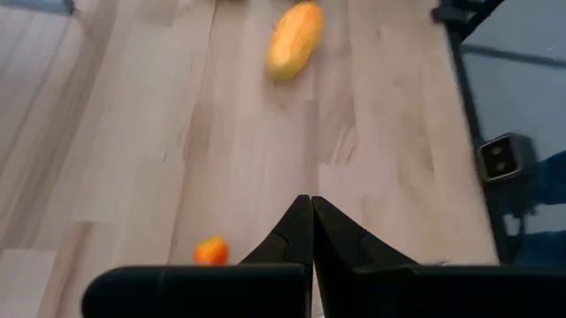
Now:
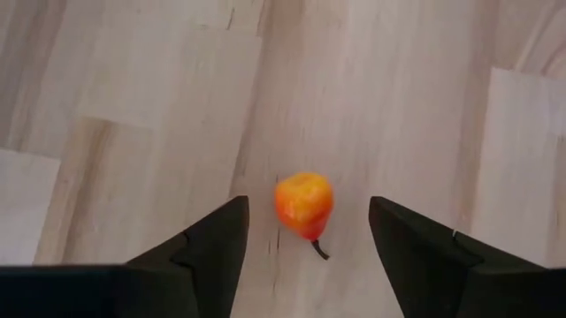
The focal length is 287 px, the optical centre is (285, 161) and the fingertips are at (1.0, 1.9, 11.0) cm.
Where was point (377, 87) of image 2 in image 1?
[254, 182]
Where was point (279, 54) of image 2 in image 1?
[195, 171]
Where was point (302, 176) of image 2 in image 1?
[210, 238]
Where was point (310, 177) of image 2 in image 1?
[214, 237]
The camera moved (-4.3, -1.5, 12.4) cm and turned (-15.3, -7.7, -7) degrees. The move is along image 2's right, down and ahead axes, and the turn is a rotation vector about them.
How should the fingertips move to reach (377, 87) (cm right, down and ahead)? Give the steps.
Match in image 1: (254, 182)
Lens distortion: small
Corrected for the turn = (254, 182) rotated by (15.3, 7.7, 7) degrees = (295, 103)
Disparity in x = 295 - 377 = -82 px
Pixels from centre = 295 - 285 = 10 px
Depth = (focal length * move right - pixels from centre * move ahead) / disparity = (287 * (-4.3) - 10 * 12.4) / (-82) = (-1234.1 - 124) / (-82) = -1358.1 / (-82) = 16.6 cm
Right of the camera = (x - centre x) * depth / focal length = (377 - 285) * 16.6 / 287 = 5.3 cm
Down from the camera = (y - centre y) * depth / focal length = (87 - 161) * 16.6 / 287 = -4.3 cm
From the fingertips = (right, down, depth) - fingertips = (5.3, -4.3, 16.6) - (1.0, 1.9, 11.0) = (4.3, -6.2, 5.6) cm
Between the fingers? no
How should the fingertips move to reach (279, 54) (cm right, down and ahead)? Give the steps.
Match in image 1: (195, 171)
Lens distortion: small
Corrected for the turn = (195, 171) rotated by (15.3, 7.7, 7) degrees = (238, 85)
Disparity in x = 238 - 279 = -41 px
Pixels from centre = 238 - 285 = -47 px
Depth = (focal length * move right - pixels from centre * move ahead) / disparity = (287 * (-4.3) - (-47) * 12.4) / (-41) = (-1234.1 - (-582.8)) / (-41) = -651.3 / (-41) = 15.9 cm
Right of the camera = (x - centre x) * depth / focal length = (279 - 285) * 15.9 / 287 = -0.3 cm
Down from the camera = (y - centre y) * depth / focal length = (54 - 161) * 15.9 / 287 = -5.9 cm
From the fingertips = (right, down, depth) - fingertips = (-0.3, -5.9, 15.9) - (1.0, 1.9, 11.0) = (-1.3, -7.8, 4.9) cm
Between the fingers? no
